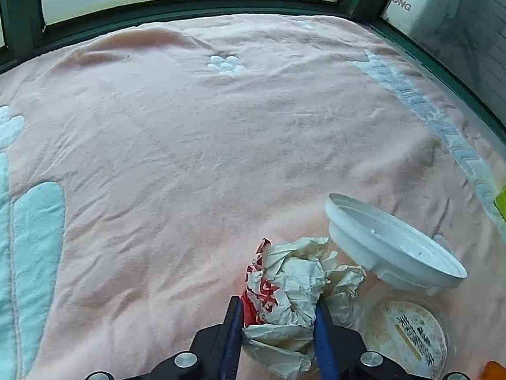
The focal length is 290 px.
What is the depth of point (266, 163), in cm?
20.5
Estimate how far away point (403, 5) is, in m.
0.586
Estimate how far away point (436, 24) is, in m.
0.612
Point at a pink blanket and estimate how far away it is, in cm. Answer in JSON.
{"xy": [189, 141], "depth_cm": 19.8}
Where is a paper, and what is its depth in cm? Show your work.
Pixel: (287, 276)
Opposite edges: (284, 379), (313, 237)
Apparent span = sqrt((313 - 284)**2 + (379 - 237)**2) = 145 px
Physical span ~ 6.3 cm
Depth = focal length * physical span / apparent span = 290 * 6.3 / 145 = 12.6 cm
